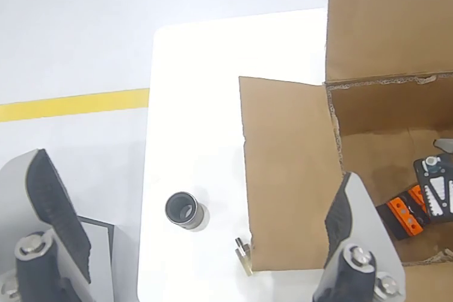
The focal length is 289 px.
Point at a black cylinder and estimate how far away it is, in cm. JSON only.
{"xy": [185, 209], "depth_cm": 44.6}
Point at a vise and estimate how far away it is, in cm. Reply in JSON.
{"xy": [405, 217], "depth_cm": 41.0}
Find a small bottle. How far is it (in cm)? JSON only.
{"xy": [243, 263], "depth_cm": 46.7}
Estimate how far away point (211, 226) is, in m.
0.50
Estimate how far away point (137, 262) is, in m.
1.09
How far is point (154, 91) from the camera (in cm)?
60.4
